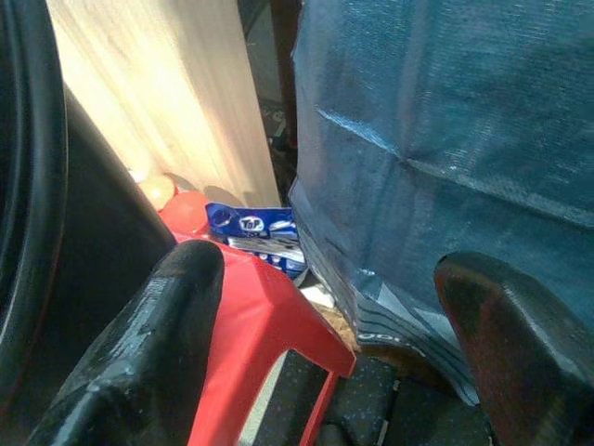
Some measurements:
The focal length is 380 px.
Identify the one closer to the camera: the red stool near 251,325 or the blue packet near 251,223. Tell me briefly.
Going with the red stool.

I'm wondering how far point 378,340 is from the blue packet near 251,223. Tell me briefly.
Somewhere around 31.8 cm.

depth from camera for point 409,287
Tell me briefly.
I'd say 42.0 cm.

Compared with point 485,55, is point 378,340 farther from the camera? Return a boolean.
true

